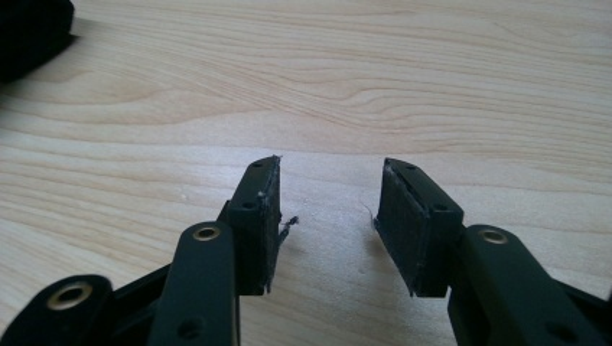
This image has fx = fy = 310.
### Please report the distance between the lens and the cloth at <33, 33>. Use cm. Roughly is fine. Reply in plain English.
The distance from the camera to the cloth at <33, 33> is 17cm.

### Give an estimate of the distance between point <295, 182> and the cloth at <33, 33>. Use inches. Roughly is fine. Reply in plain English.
Between point <295, 182> and the cloth at <33, 33>, the distance is 7in.

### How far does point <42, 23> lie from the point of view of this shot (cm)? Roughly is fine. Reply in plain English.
The distance from the camera to point <42, 23> is 17cm.

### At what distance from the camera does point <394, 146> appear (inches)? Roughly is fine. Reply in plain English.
Point <394, 146> is at a depth of 5in.

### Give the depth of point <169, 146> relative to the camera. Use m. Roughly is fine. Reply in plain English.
The camera is separated from point <169, 146> by 0.14m.

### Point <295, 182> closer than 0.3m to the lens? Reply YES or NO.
YES

